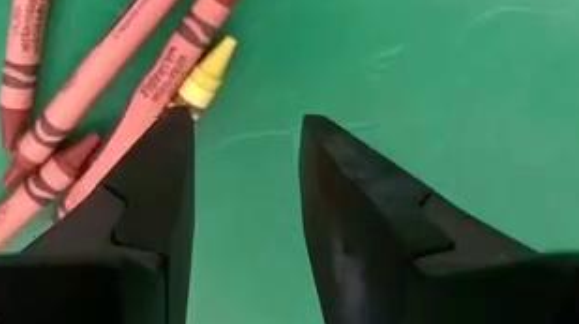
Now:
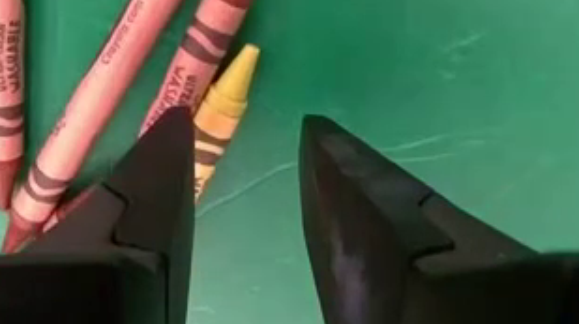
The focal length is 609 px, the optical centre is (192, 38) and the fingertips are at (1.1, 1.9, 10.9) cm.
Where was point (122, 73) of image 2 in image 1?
[127, 48]
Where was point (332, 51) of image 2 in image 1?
[292, 48]
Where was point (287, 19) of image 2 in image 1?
[261, 20]
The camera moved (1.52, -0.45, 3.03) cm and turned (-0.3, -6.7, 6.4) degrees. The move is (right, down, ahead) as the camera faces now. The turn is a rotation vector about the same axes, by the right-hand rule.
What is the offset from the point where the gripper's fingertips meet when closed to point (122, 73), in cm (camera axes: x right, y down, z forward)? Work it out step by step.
Same point in image 1: (127, 48)
Lens distortion: small
Without the rotation = (127, 48) rotated by (0.3, 6.7, -6.4) degrees = (200, 48)
Disparity in x = 200 - 122 = 78 px
Pixels from centre = 200 - 192 = 8 px
Depth = (focal length * move right - pixels from centre * move ahead) / disparity = (609 * 1.52 - 8 * 3.03) / 78 = (925.68 - 24.24) / 78 = 901.44 / 78 = 11.6 cm
Right of the camera = (x - centre x) * depth / focal length = (122 - 192) * 11.6 / 609 = -1.3 cm
Down from the camera = (y - centre y) * depth / focal length = (73 - 38) * 11.6 / 609 = 0.7 cm
From the fingertips = (right, down, depth) - fingertips = (-1.3, 0.7, 11.6) - (1.1, 1.9, 10.9) = (-2.4, -1.2, 0.7) cm
If I closed now, would that point be between the fingertips? maybe
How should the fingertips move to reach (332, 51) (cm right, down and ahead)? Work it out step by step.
Same point in image 1: (292, 48)
Lens distortion: small
Without the rotation = (292, 48) rotated by (0.3, 6.7, -6.4) degrees = (367, 29)
Disparity in x = 367 - 332 = 35 px
Pixels from centre = 367 - 192 = 175 px
Depth = (focal length * move right - pixels from centre * move ahead) / disparity = (609 * 1.52 - 175 * 3.03) / 35 = (925.68 - 530.25) / 35 = 395.43 / 35 = 11.3 cm
Right of the camera = (x - centre x) * depth / focal length = (332 - 192) * 11.3 / 609 = 2.6 cm
Down from the camera = (y - centre y) * depth / focal length = (51 - 38) * 11.3 / 609 = 0.2 cm
From the fingertips = (right, down, depth) - fingertips = (2.6, 0.2, 11.3) - (1.1, 1.9, 10.9) = (1.5, -1.7, 0.4) cm
If I closed now, would that point be between the fingertips? maybe
